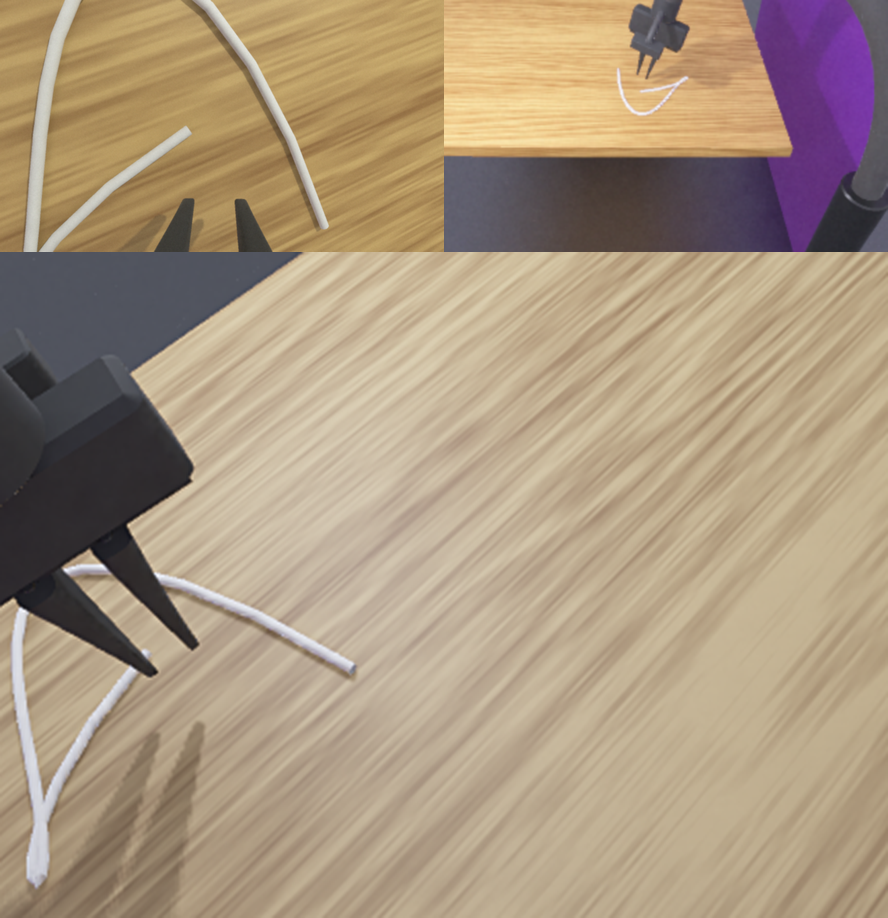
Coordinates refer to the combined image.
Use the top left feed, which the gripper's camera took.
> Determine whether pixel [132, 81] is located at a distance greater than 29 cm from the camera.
no
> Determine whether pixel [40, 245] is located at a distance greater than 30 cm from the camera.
no
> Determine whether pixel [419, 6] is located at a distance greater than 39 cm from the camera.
no
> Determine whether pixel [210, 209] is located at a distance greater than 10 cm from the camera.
yes
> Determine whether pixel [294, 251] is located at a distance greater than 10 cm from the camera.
yes
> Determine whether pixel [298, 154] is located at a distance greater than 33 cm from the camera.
no
